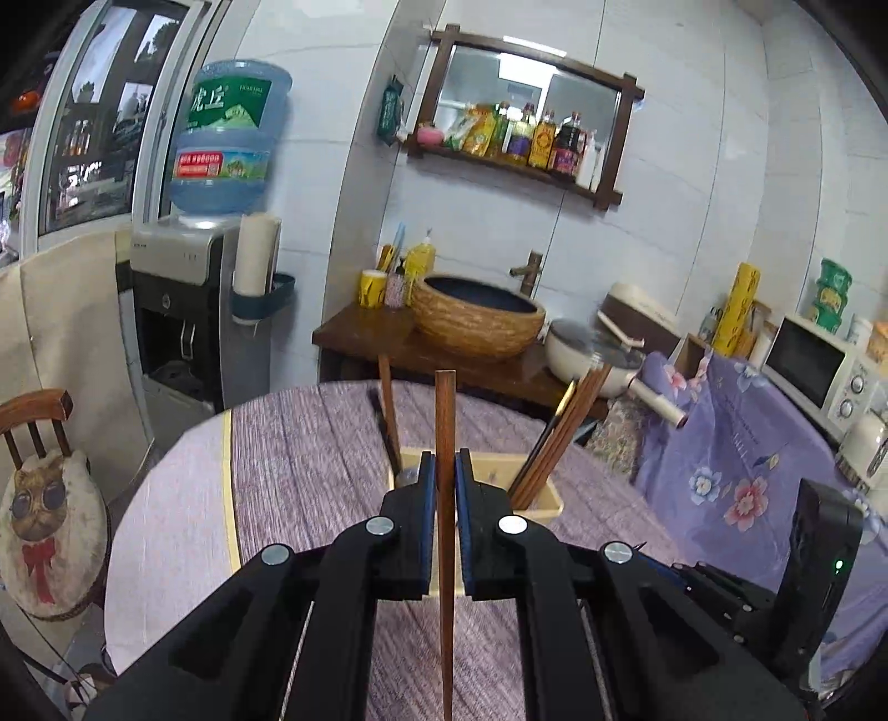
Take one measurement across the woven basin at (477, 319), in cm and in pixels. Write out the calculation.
Physical size ≈ 35.3 cm
Edge pixels: (409, 300), (537, 337)
Size in the image = √((537 − 409)² + (337 − 300)²) = 133 px
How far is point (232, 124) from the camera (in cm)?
46.9
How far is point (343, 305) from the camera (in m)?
1.007
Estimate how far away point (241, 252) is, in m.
0.585
